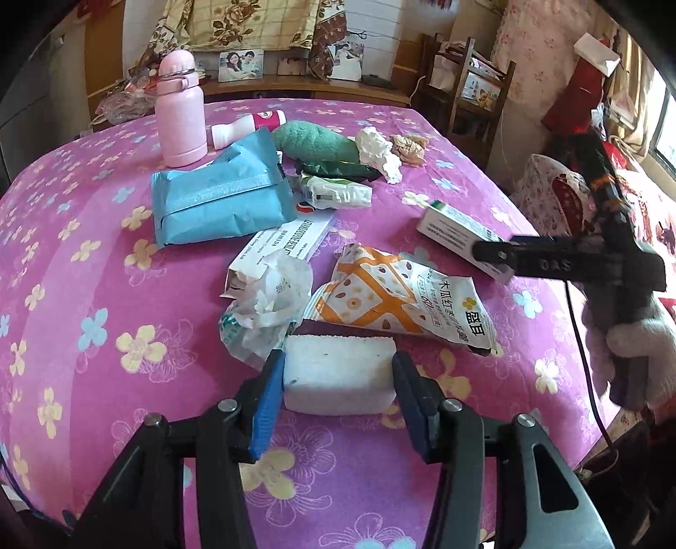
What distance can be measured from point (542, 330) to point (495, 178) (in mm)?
1638

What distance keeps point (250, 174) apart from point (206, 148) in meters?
0.196

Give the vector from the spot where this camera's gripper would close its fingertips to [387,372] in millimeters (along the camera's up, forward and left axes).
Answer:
(-3, -17, -23)

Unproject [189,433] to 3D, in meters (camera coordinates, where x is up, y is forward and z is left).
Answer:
(-0.046, 0.064, 0.048)

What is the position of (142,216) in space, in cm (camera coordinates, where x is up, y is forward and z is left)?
(7.9, 21.2, 20.9)

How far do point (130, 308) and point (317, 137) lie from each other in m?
0.270

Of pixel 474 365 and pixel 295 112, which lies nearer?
pixel 474 365

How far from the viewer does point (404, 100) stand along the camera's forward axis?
1.128 m

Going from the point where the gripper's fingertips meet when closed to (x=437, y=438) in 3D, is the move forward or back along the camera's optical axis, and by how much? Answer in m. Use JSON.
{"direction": "back", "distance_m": 0.067}

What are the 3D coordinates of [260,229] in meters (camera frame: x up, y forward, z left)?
(0.047, 0.190, 0.059)

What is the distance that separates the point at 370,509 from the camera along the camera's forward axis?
0.341 feet

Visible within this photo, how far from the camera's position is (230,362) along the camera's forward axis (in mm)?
145

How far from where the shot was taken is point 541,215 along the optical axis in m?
0.714

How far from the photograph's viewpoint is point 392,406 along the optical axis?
143 millimetres

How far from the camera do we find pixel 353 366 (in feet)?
0.375

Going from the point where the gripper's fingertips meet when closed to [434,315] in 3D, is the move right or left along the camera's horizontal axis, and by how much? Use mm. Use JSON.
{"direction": "right", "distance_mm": 63}

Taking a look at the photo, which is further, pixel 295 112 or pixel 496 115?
pixel 496 115

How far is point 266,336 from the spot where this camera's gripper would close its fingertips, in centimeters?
3.8

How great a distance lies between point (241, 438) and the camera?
0.064 metres

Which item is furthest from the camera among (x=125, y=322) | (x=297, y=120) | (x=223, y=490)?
(x=297, y=120)

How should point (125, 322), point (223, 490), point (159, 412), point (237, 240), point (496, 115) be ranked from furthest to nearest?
1. point (496, 115)
2. point (237, 240)
3. point (125, 322)
4. point (159, 412)
5. point (223, 490)

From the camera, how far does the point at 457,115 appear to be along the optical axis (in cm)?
110.8

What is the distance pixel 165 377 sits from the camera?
0.427 feet

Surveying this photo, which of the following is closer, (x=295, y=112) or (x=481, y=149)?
(x=295, y=112)

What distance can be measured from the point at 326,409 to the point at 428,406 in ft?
0.211

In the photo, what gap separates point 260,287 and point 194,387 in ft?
0.246

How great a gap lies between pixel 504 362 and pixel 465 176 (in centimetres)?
34.1
